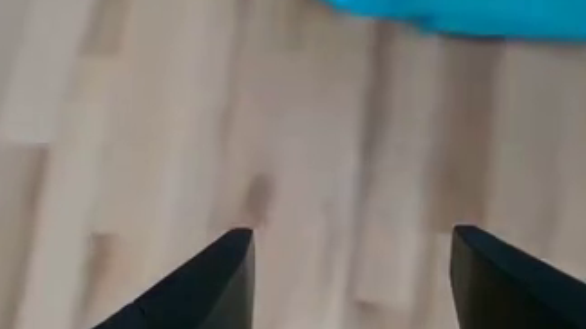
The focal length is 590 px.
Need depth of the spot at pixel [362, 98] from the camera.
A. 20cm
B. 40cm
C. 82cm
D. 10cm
B
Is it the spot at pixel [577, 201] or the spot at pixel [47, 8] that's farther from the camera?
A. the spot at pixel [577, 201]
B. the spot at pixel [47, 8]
B
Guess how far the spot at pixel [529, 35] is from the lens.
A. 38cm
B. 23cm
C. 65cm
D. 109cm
A
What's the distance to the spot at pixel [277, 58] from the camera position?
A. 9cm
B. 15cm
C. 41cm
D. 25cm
C
